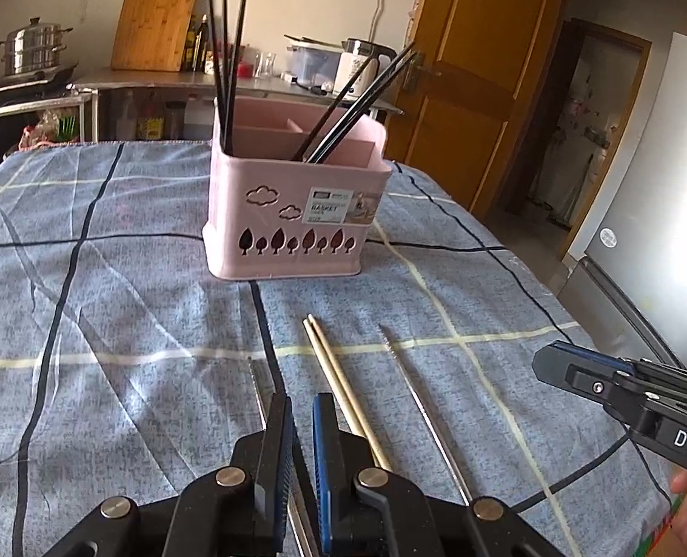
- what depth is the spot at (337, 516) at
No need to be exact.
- The spot at (337, 516) sits about 7 cm away.
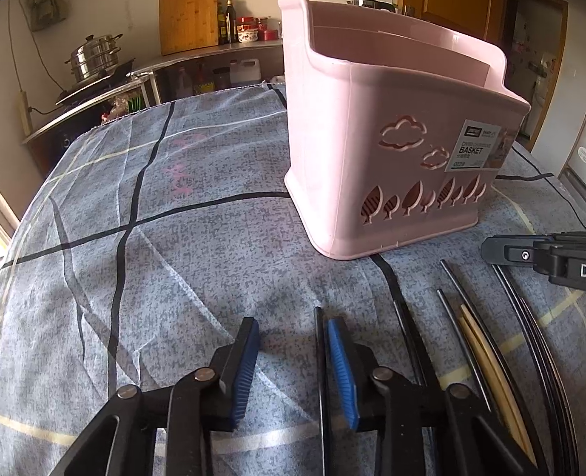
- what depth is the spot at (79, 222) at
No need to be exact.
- The spot at (79, 222) sits about 18 cm away.
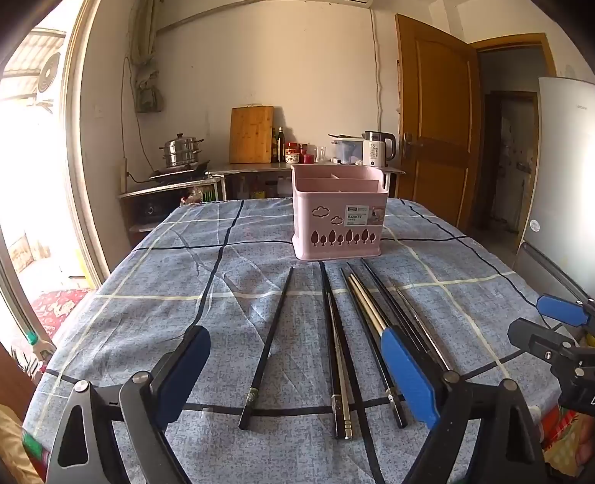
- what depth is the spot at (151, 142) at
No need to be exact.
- The spot at (151, 142) sits about 152 cm away.
